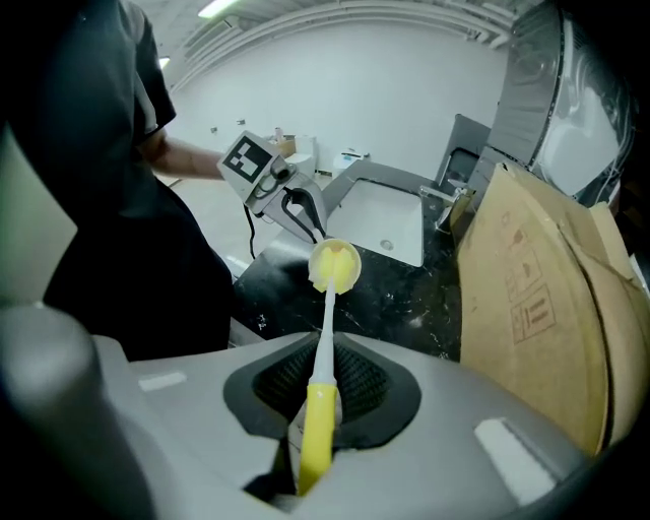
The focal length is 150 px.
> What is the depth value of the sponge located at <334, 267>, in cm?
18.1 centimetres
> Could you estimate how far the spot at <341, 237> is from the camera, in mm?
417 millimetres
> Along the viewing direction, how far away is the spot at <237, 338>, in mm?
246 millimetres
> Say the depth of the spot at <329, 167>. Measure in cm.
248.8 centimetres
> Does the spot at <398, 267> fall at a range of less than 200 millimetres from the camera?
No
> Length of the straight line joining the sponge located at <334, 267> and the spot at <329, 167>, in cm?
280.8 centimetres
